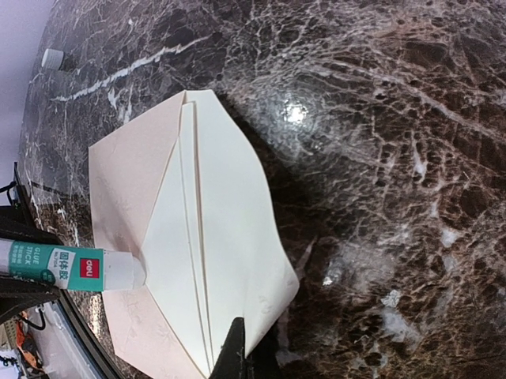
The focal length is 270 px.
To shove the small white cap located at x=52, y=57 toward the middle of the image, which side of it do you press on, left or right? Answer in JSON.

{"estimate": "left"}

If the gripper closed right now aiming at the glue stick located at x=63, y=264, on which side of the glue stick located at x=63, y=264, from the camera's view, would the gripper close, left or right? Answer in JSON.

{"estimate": "right"}

